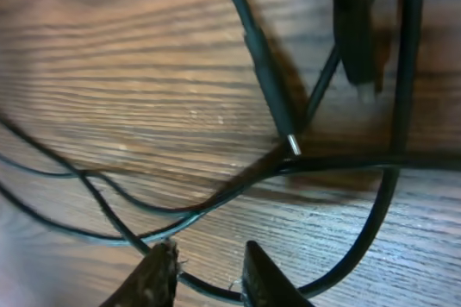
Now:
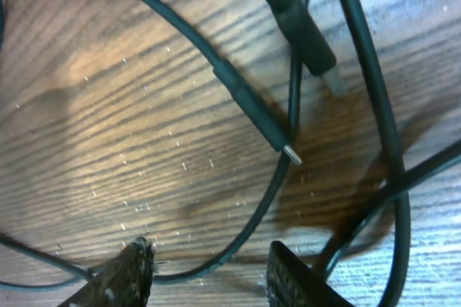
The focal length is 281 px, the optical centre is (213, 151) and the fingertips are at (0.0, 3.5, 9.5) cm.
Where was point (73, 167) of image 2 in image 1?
[85, 77]
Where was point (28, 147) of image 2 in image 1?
[43, 41]
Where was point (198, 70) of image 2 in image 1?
[236, 24]
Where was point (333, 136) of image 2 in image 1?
[344, 137]
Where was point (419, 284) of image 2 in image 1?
[362, 278]
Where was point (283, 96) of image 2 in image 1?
[311, 81]
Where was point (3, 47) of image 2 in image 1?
out of view
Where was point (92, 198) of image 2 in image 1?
[98, 112]
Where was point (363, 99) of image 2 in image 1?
[386, 116]
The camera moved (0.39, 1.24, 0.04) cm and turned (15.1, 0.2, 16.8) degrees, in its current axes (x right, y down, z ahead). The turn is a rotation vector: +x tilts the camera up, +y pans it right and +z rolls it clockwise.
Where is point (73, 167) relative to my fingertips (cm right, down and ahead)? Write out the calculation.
Match in image 1: (85, 77)
Lens distortion: small
Corrected for the turn = (85, 77) rotated by (-15.1, -0.2, -16.8) degrees = (81, 191)
Parallax in y = 191 - 167 = 24 px
Pixels from centre = 191 - 151 = 40 px
Depth = (focal length * move down - pixels from centre * move ahead) / parallax = (281 * 1.24 - 40 * 0.04) / 24 = (348.44 - 1.6) / 24 = 346.84 / 24 = 14.5 cm
Right of the camera = (x - centre x) * depth / focal length = (73 - 213) * 14.5 / 281 = -7.2 cm
Down from the camera = (y - centre y) * depth / focal length = (167 - 151) * 14.5 / 281 = 0.8 cm
From the fingertips = (right, down, depth) - fingertips = (-7.2, 0.8, 14.5) - (0.0, 3.5, 9.5) = (-7.2, -2.7, 5.0) cm
Between the fingers? no
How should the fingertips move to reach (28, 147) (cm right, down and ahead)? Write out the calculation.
Match in image 1: (43, 41)
Lens distortion: small
Corrected for the turn = (43, 41) rotated by (-15.1, -0.2, -16.8) degrees = (36, 169)
Parallax in y = 169 - 147 = 22 px
Pixels from centre = 169 - 151 = 18 px
Depth = (focal length * move down - pixels from centre * move ahead) / parallax = (281 * 1.24 - 18 * 0.04) / 22 = (348.44 - 0.72) / 22 = 347.72 / 22 = 15.8 cm
Right of the camera = (x - centre x) * depth / focal length = (28 - 213) * 15.8 / 281 = -10.4 cm
Down from the camera = (y - centre y) * depth / focal length = (147 - 151) * 15.8 / 281 = -0.2 cm
From the fingertips = (right, down, depth) - fingertips = (-10.4, -0.2, 15.8) - (0.0, 3.5, 9.5) = (-10.4, -3.7, 6.3) cm
Between the fingers? no
